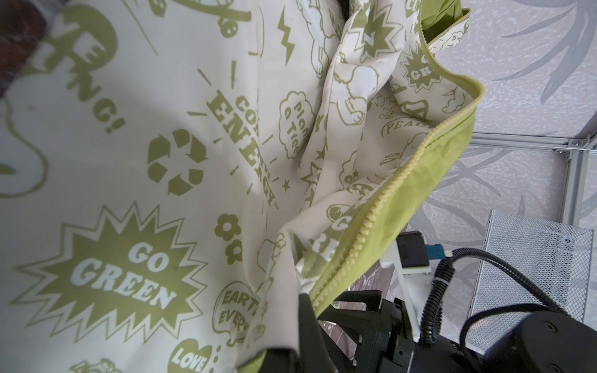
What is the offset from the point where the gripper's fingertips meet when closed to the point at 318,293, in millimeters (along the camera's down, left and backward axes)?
(-1, -11, -9)

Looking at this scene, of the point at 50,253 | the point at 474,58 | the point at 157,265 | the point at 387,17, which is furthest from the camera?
the point at 474,58

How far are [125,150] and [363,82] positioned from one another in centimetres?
16.7

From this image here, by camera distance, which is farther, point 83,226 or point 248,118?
point 248,118

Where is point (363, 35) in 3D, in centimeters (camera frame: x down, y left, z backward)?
(-12.1, -5.6, -18.0)

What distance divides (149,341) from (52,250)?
0.061m

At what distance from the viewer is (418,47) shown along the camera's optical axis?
19.1 centimetres

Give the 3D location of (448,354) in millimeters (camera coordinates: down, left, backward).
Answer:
(144, -138, -191)

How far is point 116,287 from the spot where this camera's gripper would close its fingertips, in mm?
78

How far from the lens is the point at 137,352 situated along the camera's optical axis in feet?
0.335

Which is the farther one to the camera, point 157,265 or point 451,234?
point 451,234

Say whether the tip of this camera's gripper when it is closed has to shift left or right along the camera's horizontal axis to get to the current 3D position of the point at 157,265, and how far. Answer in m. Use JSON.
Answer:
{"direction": "left", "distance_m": 0.066}

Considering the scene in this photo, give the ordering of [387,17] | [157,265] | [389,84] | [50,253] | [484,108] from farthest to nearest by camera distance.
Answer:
1. [484,108]
2. [389,84]
3. [387,17]
4. [157,265]
5. [50,253]

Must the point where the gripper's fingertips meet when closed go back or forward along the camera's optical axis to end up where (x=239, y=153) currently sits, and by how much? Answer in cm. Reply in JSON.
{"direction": "forward", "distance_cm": 2.4}

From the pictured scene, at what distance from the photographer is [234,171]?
0.386 ft

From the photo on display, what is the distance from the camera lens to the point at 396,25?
0.589ft

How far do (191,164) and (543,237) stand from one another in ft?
2.916

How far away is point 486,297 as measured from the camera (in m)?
0.607

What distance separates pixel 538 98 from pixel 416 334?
73.6 centimetres

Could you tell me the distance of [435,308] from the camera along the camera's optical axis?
0.641ft

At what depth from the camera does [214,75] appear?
0.336 feet

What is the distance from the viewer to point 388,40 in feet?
0.596

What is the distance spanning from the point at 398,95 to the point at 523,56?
0.550m

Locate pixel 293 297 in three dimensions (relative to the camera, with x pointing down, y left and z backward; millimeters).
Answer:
(38, 2, -75)

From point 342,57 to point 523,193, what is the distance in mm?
833

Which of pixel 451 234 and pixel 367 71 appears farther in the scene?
pixel 451 234

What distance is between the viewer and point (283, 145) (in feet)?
0.536
